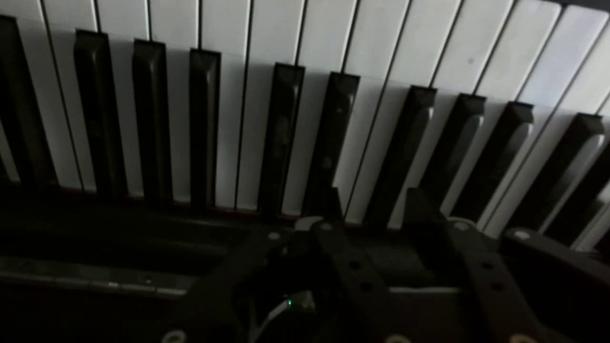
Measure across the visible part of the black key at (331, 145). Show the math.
Physical span: about 1.5 cm
Edge pixels: (315, 142), (341, 148)
Apparent span = sqrt((341 - 315)^2 + (148 - 142)^2) = 27 px
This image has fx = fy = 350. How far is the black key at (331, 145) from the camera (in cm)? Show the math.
Distance = focal length * physical span / apparent span = 350 * 1.5 / 27 = 19.4 cm
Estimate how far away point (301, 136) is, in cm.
19.0
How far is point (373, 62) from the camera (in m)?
0.169
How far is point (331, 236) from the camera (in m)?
0.119
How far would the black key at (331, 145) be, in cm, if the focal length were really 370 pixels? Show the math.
Distance = focal length * physical span / apparent span = 370 * 1.5 / 27 = 20.6 cm
